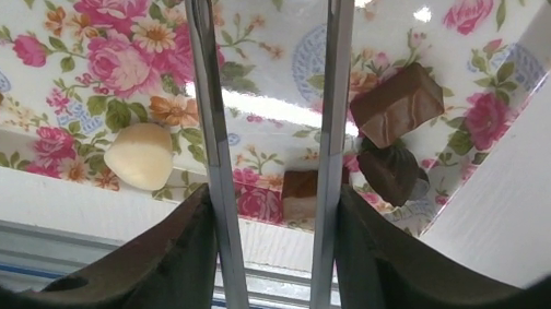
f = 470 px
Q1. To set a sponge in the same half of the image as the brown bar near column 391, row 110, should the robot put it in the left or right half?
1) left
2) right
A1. 2

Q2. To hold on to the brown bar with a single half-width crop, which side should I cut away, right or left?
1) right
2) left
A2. 2

